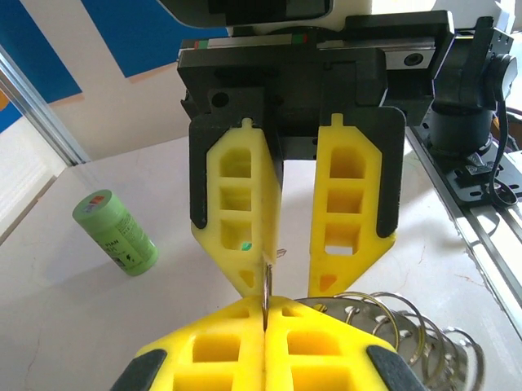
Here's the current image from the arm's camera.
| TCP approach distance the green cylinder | 23.3 centimetres |
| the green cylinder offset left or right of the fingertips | 17.8 centimetres left |
